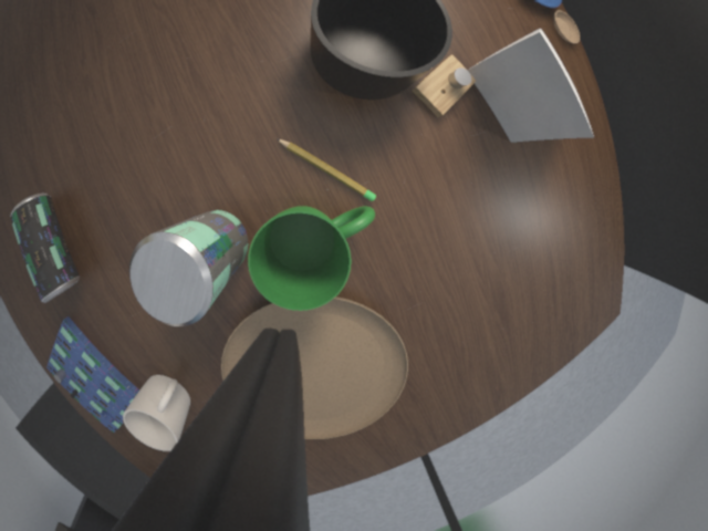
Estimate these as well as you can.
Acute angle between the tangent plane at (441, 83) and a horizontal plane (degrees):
1
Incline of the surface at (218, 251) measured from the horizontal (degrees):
90
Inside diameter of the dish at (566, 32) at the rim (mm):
54
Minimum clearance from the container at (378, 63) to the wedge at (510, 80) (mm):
55
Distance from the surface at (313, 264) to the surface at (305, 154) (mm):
110
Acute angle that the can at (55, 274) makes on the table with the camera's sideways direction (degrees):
71
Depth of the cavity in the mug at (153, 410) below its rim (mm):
71
